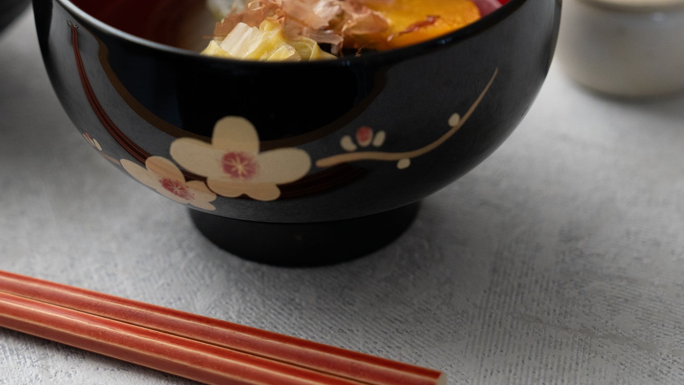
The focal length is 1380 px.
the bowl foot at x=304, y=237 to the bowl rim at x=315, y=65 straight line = 6.4 cm
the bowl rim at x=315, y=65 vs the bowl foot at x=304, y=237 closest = the bowl rim
